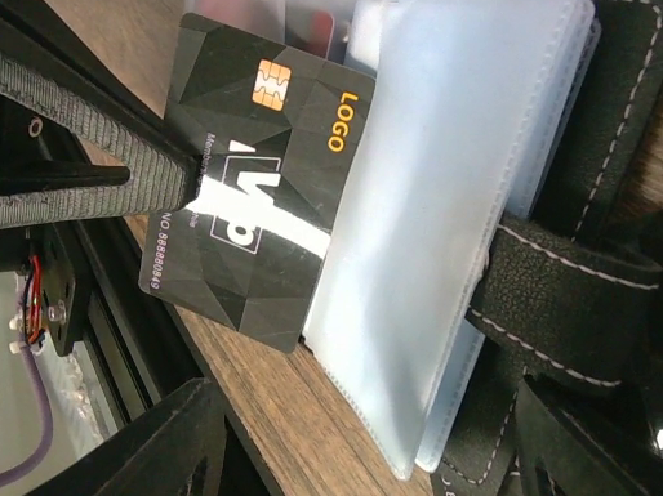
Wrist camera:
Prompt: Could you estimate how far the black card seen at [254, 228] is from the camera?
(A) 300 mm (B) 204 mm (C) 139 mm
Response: (C) 139 mm

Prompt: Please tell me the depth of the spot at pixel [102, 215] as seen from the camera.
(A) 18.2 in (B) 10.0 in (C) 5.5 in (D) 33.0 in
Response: (C) 5.5 in

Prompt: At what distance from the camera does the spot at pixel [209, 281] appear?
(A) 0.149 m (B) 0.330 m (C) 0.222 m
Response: (A) 0.149 m

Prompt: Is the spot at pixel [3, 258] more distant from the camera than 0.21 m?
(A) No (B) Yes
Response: (B) Yes

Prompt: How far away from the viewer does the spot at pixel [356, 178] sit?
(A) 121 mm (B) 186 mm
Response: (A) 121 mm

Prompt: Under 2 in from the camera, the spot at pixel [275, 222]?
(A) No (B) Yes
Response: (A) No

